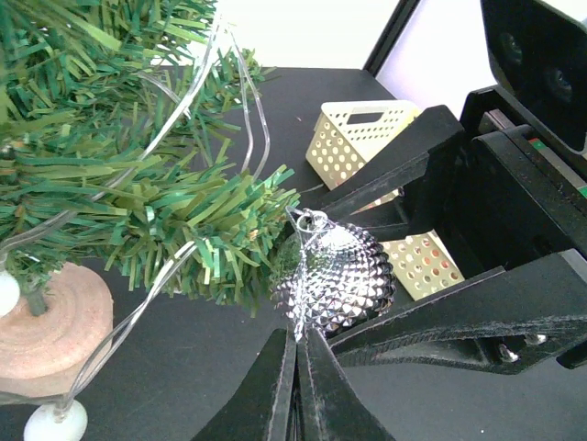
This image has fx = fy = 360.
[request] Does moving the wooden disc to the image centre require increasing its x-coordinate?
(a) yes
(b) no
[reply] (a) yes
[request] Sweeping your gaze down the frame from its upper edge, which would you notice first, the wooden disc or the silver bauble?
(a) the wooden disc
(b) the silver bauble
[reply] (b) the silver bauble
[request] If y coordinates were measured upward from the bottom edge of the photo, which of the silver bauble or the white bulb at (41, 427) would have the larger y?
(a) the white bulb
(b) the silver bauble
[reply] (b) the silver bauble
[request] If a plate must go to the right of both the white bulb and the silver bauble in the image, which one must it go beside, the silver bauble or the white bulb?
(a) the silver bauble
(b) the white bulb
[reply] (a) the silver bauble
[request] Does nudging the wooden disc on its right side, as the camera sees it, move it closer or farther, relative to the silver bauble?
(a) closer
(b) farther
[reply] (b) farther
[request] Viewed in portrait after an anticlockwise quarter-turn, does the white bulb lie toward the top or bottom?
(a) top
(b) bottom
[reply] (b) bottom
